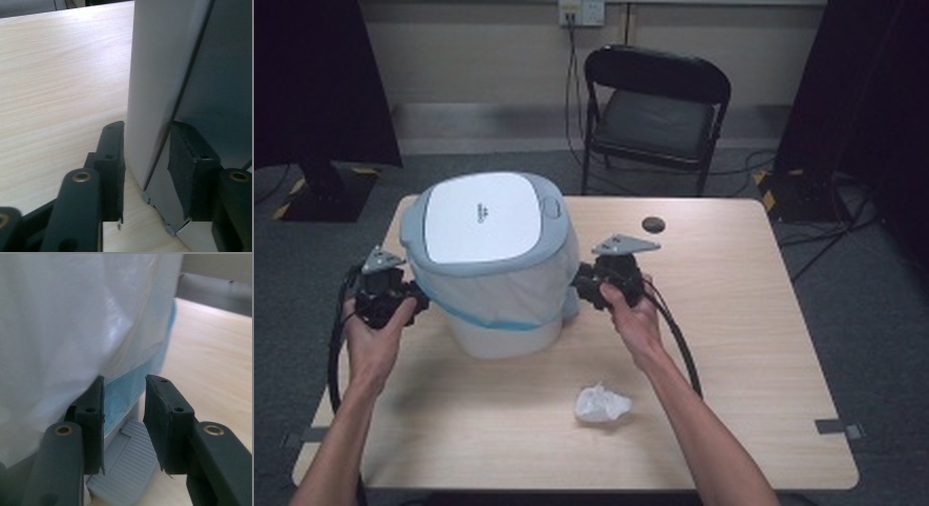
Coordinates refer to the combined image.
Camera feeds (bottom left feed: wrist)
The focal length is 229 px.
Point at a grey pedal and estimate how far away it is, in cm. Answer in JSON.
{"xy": [121, 459], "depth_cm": 21.1}
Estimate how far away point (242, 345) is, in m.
0.305
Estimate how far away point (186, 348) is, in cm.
31.5
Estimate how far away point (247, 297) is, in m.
1.650
